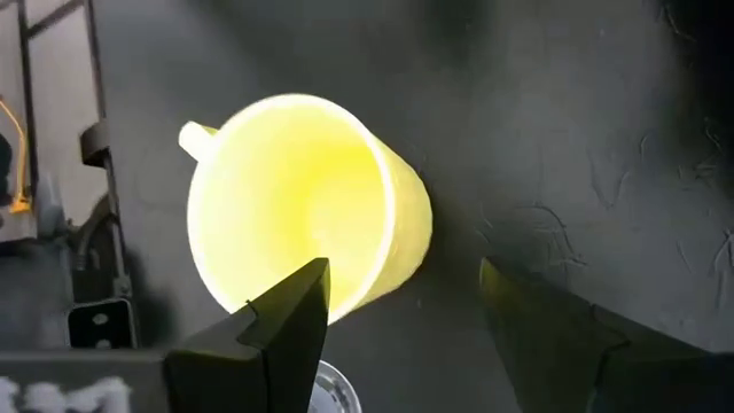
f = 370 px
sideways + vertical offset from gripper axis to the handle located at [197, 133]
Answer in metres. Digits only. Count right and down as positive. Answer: [-0.079, -0.032]
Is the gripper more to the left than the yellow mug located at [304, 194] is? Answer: No
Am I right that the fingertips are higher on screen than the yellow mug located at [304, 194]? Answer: No
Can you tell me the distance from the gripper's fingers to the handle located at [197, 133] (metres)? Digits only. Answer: 0.101
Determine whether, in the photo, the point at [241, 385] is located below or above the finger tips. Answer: Below
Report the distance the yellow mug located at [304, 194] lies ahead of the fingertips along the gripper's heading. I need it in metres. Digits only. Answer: 0.090
